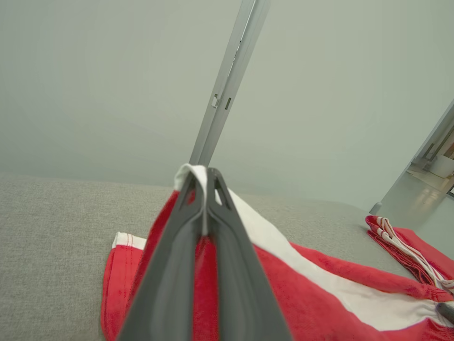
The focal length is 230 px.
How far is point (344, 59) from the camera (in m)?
0.70
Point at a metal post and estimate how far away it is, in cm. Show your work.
Pixel: (228, 80)
Edge pixels: (216, 77), (240, 85)
Span in the image = sqrt((240 - 216)^2 + (85 - 77)^2) = 25 px
True span: about 7.3 cm
Distance from the camera = focal length * true span / span in the image = 230 * 7.3 / 25 = 67.2 cm
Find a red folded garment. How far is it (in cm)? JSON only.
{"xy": [422, 255], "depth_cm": 40.1}
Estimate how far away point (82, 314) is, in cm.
17.9
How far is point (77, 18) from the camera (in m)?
0.47
